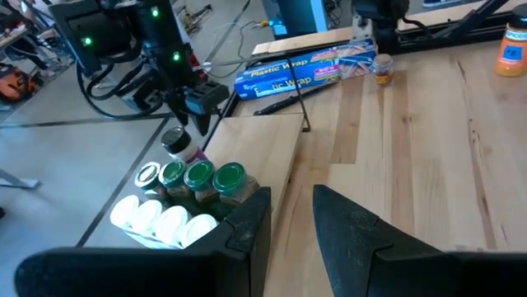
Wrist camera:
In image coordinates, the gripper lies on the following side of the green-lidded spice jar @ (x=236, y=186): right.
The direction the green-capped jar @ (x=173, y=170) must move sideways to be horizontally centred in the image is right.
